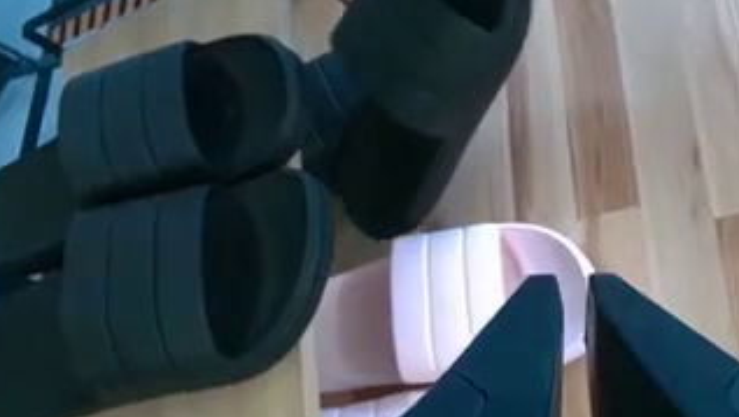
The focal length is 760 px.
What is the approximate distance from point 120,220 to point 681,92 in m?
0.352

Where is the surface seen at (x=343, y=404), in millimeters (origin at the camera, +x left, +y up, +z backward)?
(14, -133, -532)

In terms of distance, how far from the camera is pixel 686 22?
0.497m

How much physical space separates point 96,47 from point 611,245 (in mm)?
396

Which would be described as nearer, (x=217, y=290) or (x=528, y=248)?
(x=217, y=290)

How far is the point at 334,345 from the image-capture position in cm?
54.2

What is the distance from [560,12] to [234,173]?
0.285 metres

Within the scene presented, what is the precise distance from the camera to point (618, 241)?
47.5 centimetres

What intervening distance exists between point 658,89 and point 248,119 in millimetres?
272

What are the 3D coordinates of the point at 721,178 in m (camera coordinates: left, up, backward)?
(-0.224, 0.019, -0.450)

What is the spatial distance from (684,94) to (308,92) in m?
0.249

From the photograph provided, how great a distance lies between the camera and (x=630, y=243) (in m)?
0.470

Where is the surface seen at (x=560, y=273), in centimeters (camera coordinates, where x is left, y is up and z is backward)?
(-12.3, -4.2, -47.0)

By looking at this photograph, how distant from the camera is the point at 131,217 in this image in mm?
408

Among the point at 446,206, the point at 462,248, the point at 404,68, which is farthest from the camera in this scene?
the point at 446,206

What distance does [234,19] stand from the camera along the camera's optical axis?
0.516m

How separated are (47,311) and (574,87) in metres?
0.359

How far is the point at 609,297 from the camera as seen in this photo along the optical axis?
93 millimetres

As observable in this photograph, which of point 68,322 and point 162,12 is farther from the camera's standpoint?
point 162,12

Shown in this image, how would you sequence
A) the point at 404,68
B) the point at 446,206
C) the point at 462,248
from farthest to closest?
the point at 446,206 → the point at 462,248 → the point at 404,68

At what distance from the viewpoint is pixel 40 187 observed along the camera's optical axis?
19.58 inches

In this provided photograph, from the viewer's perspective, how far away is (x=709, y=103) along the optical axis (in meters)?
0.469

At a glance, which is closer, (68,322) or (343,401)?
(68,322)
